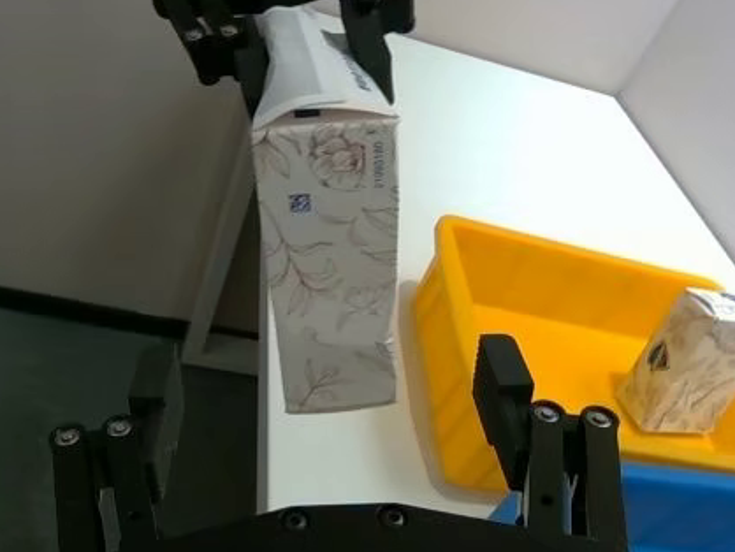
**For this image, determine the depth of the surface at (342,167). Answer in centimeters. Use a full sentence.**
The distance from the camera to the surface at (342,167) is 16.5 centimeters.

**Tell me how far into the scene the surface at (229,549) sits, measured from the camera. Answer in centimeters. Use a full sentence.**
From where the picture was taken, the surface at (229,549) is about 11.2 centimeters away.

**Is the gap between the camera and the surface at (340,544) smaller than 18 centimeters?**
Yes.

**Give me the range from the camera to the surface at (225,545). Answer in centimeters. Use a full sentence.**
Measured from the camera, the surface at (225,545) is 11.3 centimeters away.

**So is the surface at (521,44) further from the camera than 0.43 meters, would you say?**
Yes.

